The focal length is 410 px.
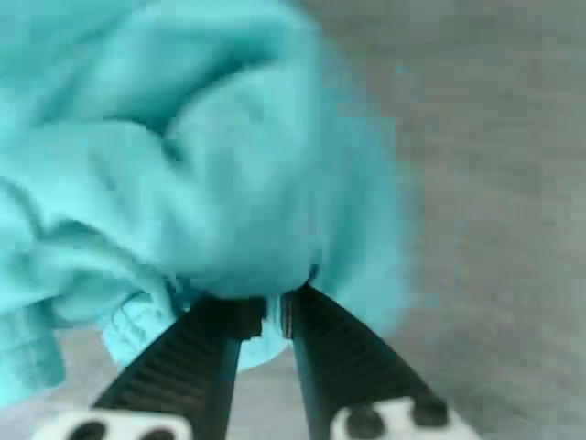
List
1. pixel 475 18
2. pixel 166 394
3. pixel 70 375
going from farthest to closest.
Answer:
pixel 70 375 → pixel 475 18 → pixel 166 394

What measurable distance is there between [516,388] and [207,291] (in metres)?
0.16

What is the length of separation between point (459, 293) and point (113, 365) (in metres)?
0.15

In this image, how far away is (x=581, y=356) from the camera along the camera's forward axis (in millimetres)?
191

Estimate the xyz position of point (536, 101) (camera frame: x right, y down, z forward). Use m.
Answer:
(0.084, -0.041, 0.143)

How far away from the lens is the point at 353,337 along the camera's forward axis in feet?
0.33

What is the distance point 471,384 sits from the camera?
196 millimetres

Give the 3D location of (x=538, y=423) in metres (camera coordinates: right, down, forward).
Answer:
(0.125, 0.102, 0.208)

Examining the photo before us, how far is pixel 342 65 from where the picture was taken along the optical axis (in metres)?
0.14

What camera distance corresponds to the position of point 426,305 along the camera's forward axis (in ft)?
0.58

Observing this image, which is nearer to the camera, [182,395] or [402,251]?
[182,395]

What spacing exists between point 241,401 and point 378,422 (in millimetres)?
136

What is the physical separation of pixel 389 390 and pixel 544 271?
12.4 centimetres

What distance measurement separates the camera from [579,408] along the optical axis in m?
0.20

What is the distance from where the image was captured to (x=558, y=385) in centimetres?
19.8

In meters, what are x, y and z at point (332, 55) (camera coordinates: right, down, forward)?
(0.013, -0.053, 0.134)

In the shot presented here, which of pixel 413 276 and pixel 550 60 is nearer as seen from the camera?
pixel 550 60

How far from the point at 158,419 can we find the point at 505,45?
0.475 ft

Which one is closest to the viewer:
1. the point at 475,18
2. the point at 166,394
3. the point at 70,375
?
the point at 166,394

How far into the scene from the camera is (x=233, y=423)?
0.658 feet

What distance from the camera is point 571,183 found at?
157 mm

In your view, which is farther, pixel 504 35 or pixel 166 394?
pixel 504 35

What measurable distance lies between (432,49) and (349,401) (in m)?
0.11
